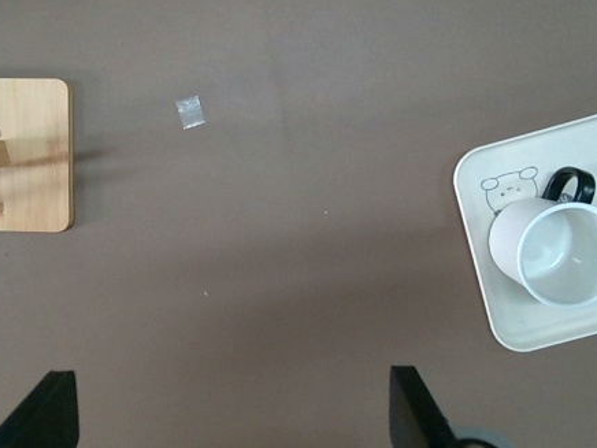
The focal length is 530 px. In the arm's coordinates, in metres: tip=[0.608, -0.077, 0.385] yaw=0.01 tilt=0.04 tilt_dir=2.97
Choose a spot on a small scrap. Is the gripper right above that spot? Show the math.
Small scrap: pixel (189, 111)
Going straight down, the gripper lands at: (277, 209)
Offset right in the image: about -0.089 m
Offset up in the image: about 0.103 m
Image right, in the arm's axes = (cos(yaw), sin(yaw)) = (cos(0.01), sin(0.01)) = (1.000, 0.010)
Image up, in the arm's axes = (-sin(yaw), cos(yaw)) = (-0.010, 1.000)
Move = offset right * image right + offset up * image up = -0.089 * (1.000, 0.010) + 0.103 * (-0.010, 1.000) = (-0.090, 0.102) m
Target = tip + move = (0.608, -0.077) + (-0.090, 0.102) = (0.518, 0.025) m
Distance to move = sqrt((-0.090)^2 + 0.102^2) = 0.136 m
Lined up (within 0.02 m)? 0.136 >= 0.02, so no
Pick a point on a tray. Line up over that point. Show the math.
Tray: pixel (474, 243)
Going straight down, the gripper lands at: (277, 209)
Offset right in the image: about 0.204 m
Offset up in the image: about -0.038 m
Image right, in the arm's axes = (cos(yaw), sin(yaw)) = (cos(0.01), sin(0.01)) = (1.000, 0.010)
Image up, in the arm's axes = (-sin(yaw), cos(yaw)) = (-0.010, 1.000)
Move = offset right * image right + offset up * image up = 0.204 * (1.000, 0.010) + (-0.038) * (-0.010, 1.000) = (0.204, -0.036) m
Target = tip + move = (0.608, -0.077) + (0.204, -0.036) = (0.812, -0.113) m
Distance to move = sqrt(0.204^2 + (-0.036)^2) = 0.207 m
Lined up already (within 0.02 m)? 0.207 >= 0.02, so no
